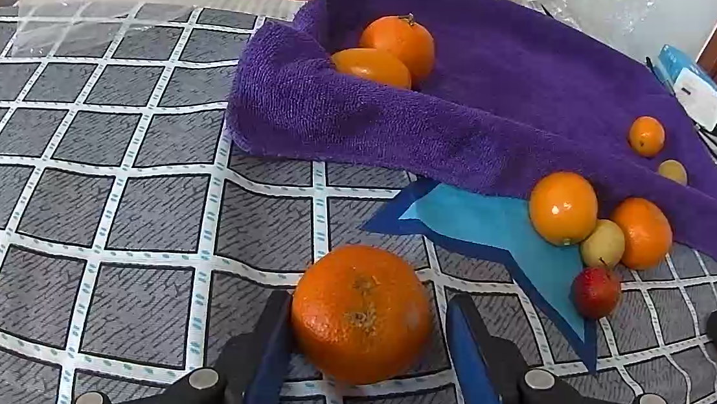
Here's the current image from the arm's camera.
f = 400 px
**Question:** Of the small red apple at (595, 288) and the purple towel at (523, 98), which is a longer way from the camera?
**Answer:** The purple towel.

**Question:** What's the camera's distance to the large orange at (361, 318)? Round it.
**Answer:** ~10 centimeters.

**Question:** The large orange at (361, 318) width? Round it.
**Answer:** ~4 centimeters.

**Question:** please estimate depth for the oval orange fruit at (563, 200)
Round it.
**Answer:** ~16 centimeters.

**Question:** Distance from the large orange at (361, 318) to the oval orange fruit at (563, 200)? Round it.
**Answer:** ~11 centimeters.

